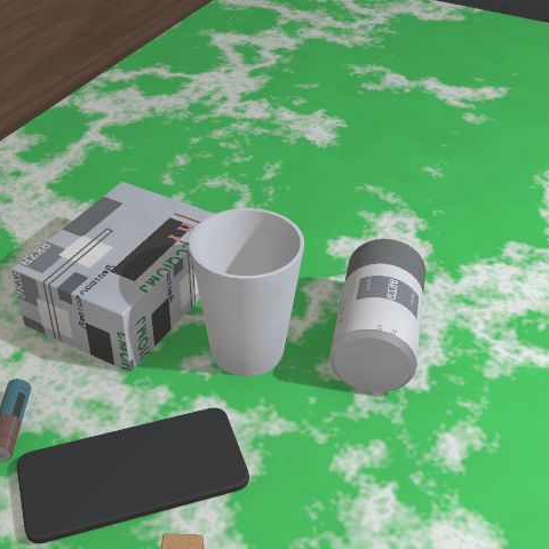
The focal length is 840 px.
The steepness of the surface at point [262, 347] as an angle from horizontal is 83 deg.
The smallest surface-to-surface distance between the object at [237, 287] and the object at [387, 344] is 3.6 cm.
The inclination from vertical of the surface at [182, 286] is 0 deg.
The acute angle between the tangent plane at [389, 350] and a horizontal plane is 90 deg.
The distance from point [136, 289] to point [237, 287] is 9.9 cm.
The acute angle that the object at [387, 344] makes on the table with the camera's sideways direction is 79 deg.
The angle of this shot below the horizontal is 40 deg.
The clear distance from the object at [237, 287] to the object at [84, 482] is 4.1 cm.
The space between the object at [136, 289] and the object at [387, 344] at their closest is 11.2 cm.
